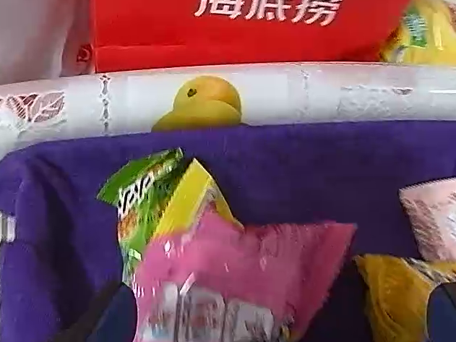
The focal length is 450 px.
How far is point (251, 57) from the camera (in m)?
0.308
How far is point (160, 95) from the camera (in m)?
0.243
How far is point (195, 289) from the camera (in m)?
0.187
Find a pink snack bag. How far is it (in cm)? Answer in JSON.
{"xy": [219, 288], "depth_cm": 18.6}
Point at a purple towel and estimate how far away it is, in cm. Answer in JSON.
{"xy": [295, 171], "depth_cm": 30.0}
